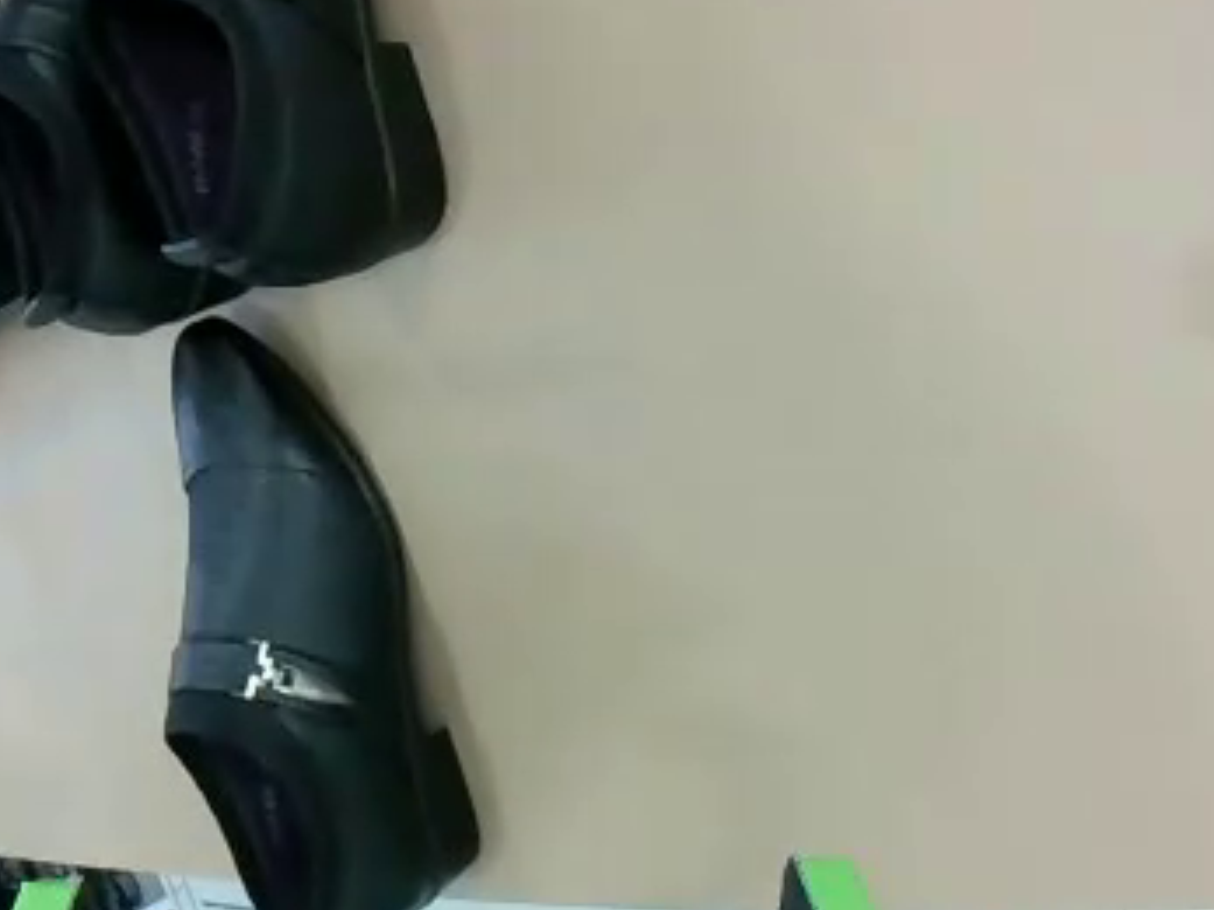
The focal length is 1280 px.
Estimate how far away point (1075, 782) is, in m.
0.352
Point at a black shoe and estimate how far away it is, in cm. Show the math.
Position in the image: (316, 757)
Edges: (178, 656), (408, 595)
Size in the image = sqrt((408 - 178)^2 + (656 - 595)^2) = 238 px
Real size ≈ 9.9 cm
Depth = focal length * real size / size in the image = 1280 * 9.9 / 238 = 53.2 cm
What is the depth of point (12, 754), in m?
0.922
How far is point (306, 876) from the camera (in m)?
0.522
